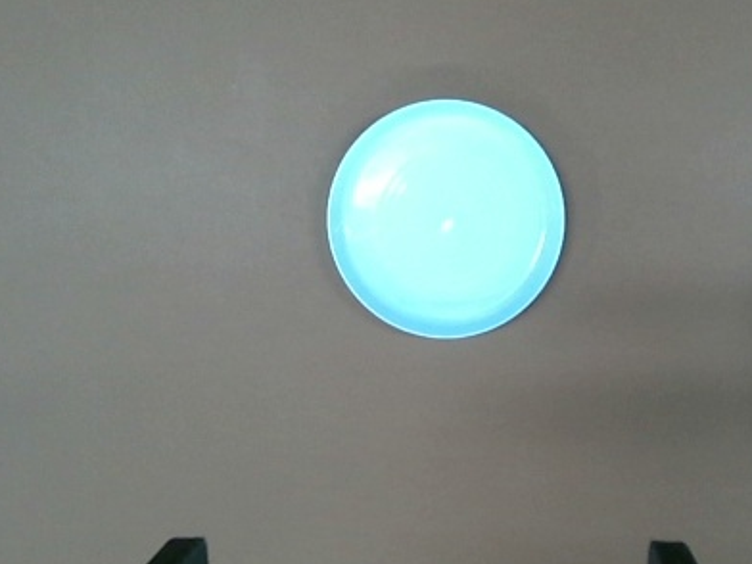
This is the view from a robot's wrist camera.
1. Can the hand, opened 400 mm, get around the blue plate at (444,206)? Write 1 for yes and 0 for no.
1
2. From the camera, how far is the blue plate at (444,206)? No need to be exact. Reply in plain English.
The estimated depth of the blue plate at (444,206) from the camera is 590 mm.
